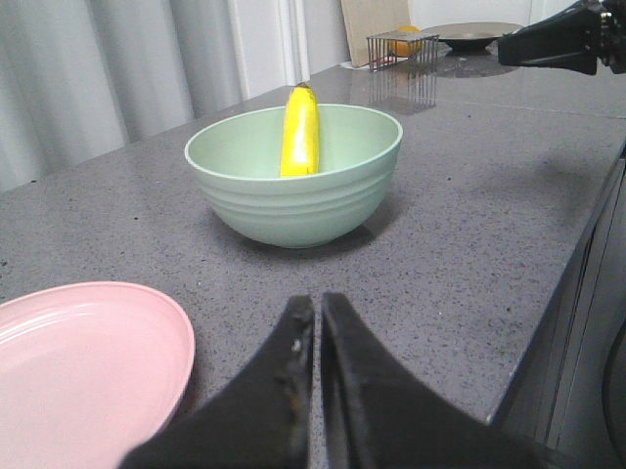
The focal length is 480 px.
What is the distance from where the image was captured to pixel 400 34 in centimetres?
114.1

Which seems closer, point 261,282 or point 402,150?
point 261,282

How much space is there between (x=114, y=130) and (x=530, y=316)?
63.9 centimetres

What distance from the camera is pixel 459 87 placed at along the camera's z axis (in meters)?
0.922

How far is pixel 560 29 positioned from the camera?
14.38 inches

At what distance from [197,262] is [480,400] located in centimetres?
26.4

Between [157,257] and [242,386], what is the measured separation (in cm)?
40.4

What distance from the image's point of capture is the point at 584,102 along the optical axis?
0.794m

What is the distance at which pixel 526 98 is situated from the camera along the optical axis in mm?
831

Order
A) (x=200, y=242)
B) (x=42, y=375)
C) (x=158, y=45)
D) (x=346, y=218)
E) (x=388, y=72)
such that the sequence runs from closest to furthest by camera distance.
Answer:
1. (x=42, y=375)
2. (x=346, y=218)
3. (x=200, y=242)
4. (x=158, y=45)
5. (x=388, y=72)

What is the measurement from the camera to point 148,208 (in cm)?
54.4

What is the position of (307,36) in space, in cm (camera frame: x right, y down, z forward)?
(-1.3, -37.7, 102.3)

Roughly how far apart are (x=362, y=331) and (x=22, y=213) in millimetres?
571

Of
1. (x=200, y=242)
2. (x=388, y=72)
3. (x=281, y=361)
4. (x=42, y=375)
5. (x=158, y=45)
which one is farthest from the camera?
(x=388, y=72)

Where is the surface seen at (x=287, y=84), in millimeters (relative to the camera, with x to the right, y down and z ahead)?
(-56, -275, 1015)

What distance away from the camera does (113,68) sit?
0.735 metres

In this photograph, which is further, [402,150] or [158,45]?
[158,45]

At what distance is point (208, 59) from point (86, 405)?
2.271 ft

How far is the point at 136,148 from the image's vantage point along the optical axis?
0.726m

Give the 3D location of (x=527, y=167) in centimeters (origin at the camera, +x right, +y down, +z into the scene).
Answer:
(25.7, -5.7, 58.2)

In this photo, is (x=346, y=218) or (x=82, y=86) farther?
(x=82, y=86)

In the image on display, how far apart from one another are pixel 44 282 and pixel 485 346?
14.48 inches

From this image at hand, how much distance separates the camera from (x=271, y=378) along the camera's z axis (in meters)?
0.074
